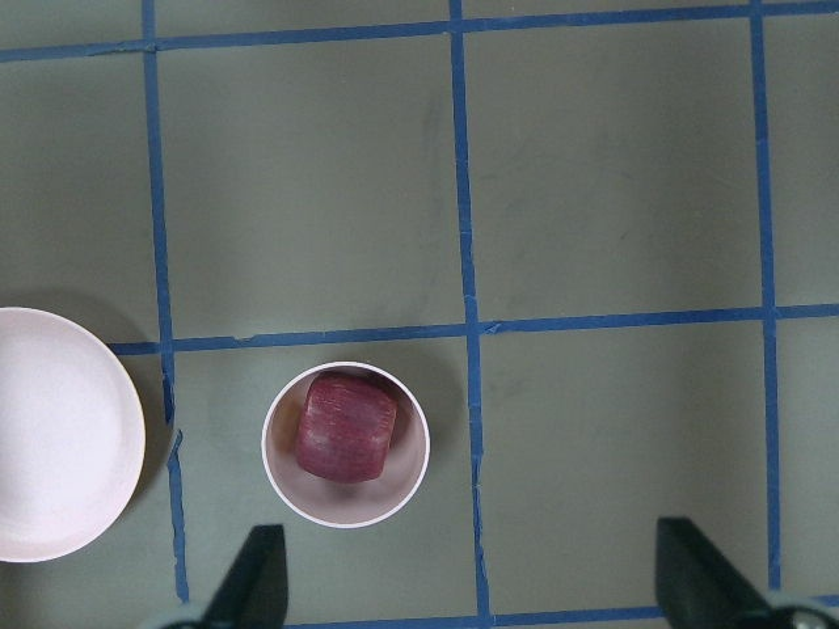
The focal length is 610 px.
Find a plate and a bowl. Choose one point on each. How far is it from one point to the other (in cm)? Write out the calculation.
Plate: pixel (71, 413), depth: about 48.6 cm
Bowl: pixel (336, 505), depth: about 45.7 cm
Difference in the image plane: about 22.5 cm
Depth difference = 48.6 - 45.7 = 2.9 cm
Total distance = sqrt(difference in the image plane^2 + depth difference^2) = sqrt(22.5^2 + 2.9^2) = 22.7 cm
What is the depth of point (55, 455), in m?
0.488
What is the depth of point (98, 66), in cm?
47.8
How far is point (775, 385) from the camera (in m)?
0.486
